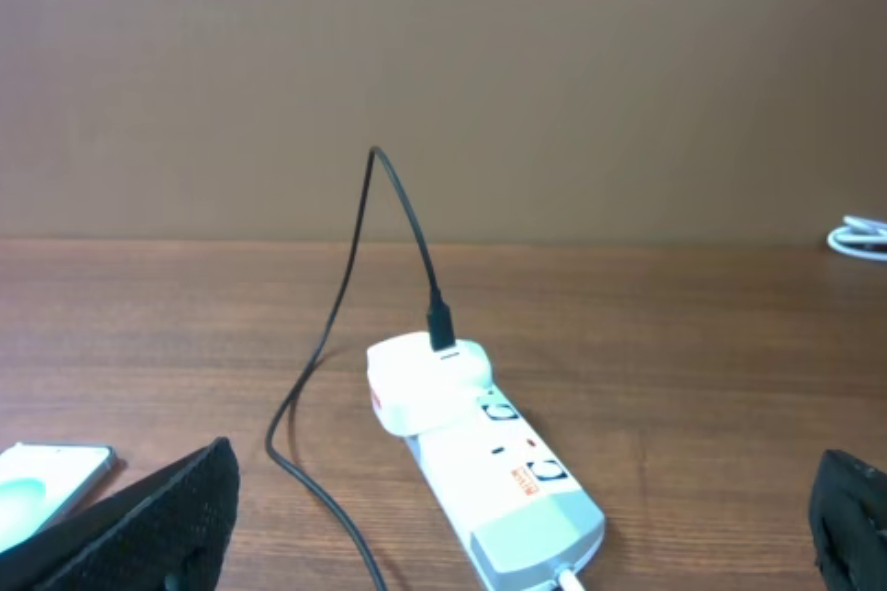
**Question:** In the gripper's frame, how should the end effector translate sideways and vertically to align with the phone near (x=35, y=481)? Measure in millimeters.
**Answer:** 272 to the left / 177 down

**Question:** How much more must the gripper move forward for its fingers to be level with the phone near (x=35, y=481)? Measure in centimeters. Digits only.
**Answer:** 17.2

